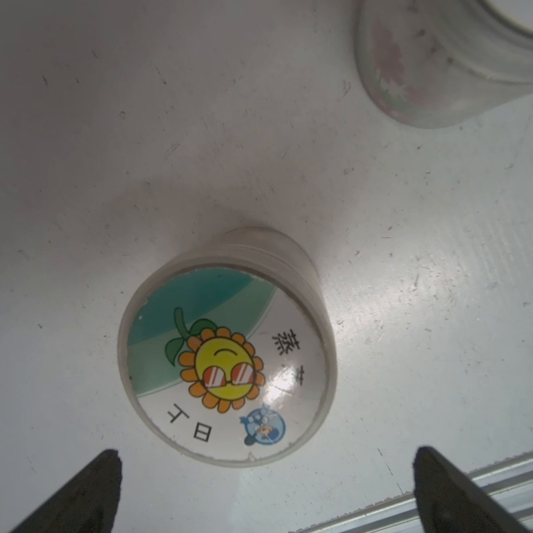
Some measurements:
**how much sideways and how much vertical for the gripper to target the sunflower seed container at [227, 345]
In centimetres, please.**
left: 0.9; up: 2.2

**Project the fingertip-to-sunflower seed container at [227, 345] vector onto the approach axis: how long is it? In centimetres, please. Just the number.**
2.3

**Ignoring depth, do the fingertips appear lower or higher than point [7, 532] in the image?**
higher

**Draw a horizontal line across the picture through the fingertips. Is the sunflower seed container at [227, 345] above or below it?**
above

